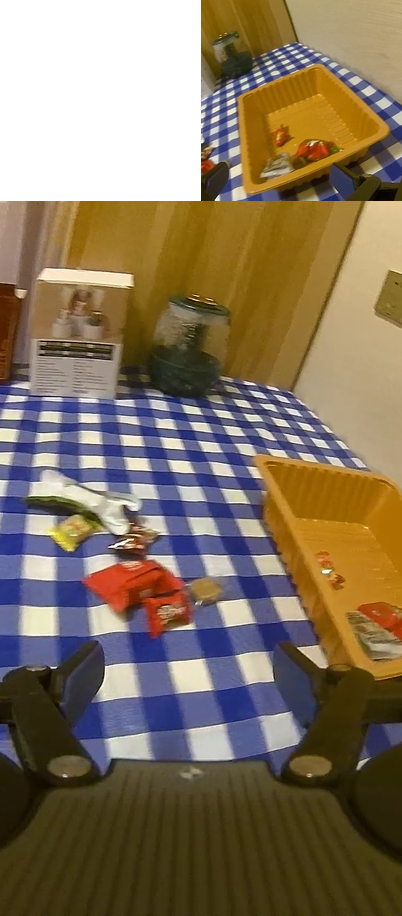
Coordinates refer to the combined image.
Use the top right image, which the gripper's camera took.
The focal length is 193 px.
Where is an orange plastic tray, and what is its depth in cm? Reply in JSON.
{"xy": [254, 137], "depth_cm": 36.0}
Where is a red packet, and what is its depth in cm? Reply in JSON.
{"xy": [314, 150], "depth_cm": 30.8}
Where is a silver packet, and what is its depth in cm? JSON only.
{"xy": [278, 165], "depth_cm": 27.2}
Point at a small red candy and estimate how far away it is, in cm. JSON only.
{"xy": [280, 137], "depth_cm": 37.4}
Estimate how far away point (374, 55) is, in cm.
36.4
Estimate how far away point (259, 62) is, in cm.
74.9
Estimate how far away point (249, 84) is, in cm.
63.5
